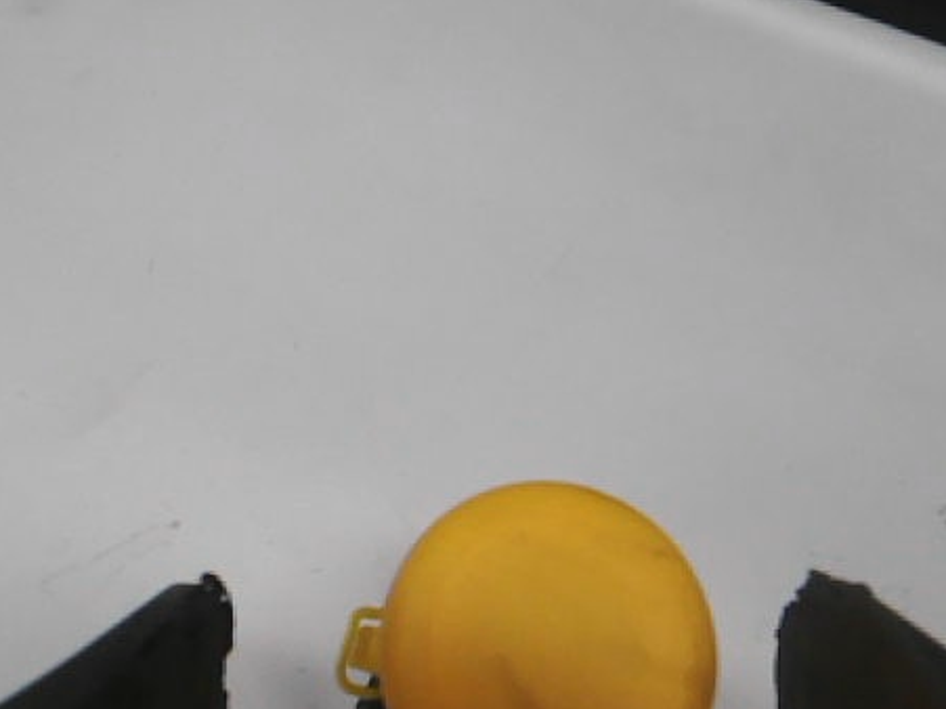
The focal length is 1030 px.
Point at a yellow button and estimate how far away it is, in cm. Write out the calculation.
Position in the image: (550, 642)
Endpoints: (380, 656), (716, 656)
Size in the image = 716 - 380 = 336 px
Physical size: about 3.8 cm
Depth = focal length * physical size / size in the image = 1030 * 3.8 / 336 = 11.6 cm
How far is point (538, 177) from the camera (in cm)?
22.5
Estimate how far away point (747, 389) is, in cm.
21.3
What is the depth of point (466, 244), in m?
0.217
